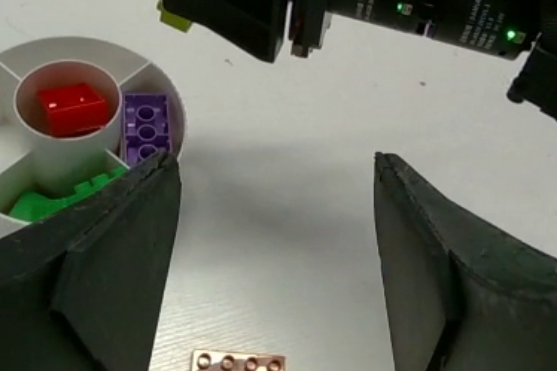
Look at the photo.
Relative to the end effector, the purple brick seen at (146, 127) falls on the left.
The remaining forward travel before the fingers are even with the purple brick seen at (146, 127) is 15.6 centimeters.
